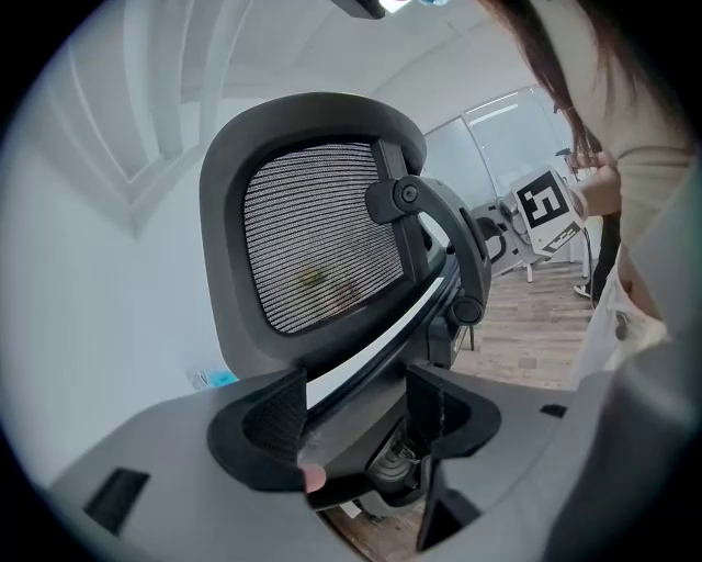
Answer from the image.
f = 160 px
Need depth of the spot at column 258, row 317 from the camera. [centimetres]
8.8 cm.

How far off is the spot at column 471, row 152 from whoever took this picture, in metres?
1.641 m.

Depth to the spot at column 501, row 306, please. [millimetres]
1347 mm.

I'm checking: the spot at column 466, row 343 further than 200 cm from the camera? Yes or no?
No.

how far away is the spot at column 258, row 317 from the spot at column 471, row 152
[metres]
2.941 m.

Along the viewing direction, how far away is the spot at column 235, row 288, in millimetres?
82 mm.

